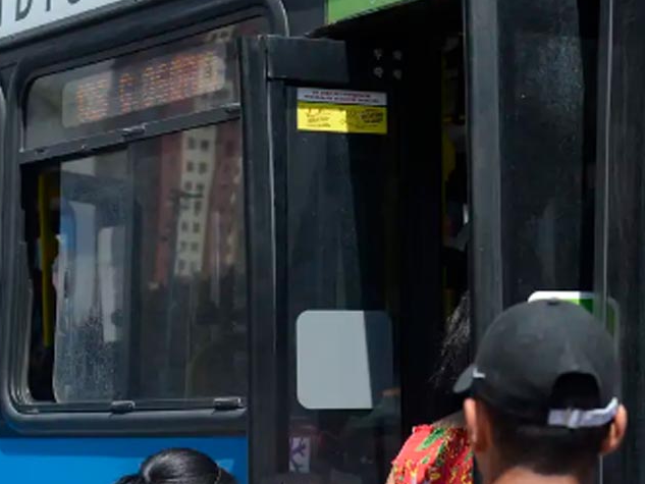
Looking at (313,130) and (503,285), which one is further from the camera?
(313,130)

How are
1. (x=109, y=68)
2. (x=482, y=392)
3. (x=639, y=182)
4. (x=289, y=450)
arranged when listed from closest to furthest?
(x=482, y=392) < (x=639, y=182) < (x=289, y=450) < (x=109, y=68)

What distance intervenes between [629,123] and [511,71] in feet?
1.12

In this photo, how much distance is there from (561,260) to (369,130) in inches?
50.9

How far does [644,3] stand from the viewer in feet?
20.4

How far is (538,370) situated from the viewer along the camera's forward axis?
3.92 meters

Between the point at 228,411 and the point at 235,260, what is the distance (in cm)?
41

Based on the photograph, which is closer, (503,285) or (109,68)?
(503,285)

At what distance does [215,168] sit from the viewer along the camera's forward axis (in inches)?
329

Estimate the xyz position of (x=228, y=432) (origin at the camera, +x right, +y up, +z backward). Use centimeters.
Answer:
(-21, -43, -796)

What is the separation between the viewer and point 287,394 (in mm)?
7244

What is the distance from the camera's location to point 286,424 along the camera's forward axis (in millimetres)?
7219

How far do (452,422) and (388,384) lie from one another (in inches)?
57.0

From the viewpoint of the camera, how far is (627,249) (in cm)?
610

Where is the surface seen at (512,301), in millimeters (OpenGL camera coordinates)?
(339, -106, -6270)

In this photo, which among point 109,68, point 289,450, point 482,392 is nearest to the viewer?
point 482,392

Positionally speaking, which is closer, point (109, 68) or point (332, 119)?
point (332, 119)

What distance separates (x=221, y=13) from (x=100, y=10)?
0.78m

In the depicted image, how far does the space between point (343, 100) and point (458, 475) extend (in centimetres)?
162

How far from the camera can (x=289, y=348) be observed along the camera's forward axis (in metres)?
7.32

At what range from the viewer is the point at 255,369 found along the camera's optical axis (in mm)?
7294

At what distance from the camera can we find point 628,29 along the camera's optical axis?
245 inches

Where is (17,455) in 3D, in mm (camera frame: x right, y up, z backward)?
(-801, -563, -9228)
